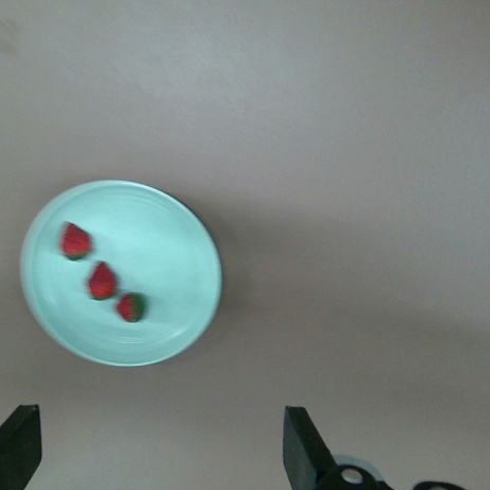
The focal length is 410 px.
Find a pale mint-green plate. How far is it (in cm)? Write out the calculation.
Position in the image: (158, 250)
Edges: (21, 273), (220, 273)
Size in the image = 220 - 21 = 199 px
True size: about 20.1 cm
Distance from the camera = focal length * true size / size in the image = 410 * 20.1 / 199 = 41.4 cm
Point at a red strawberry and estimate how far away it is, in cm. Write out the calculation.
Position in the image: (102, 284)
Edges: (91, 293), (112, 272)
Size in the image = sqrt((112 - 91)^2 + (293 - 272)^2) = 30 px
True size: about 3.1 cm
Distance from the camera = focal length * true size / size in the image = 410 * 3.1 / 30 = 42.4 cm
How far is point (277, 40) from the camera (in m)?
0.37
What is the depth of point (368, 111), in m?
0.39
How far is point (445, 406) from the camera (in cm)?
48.0
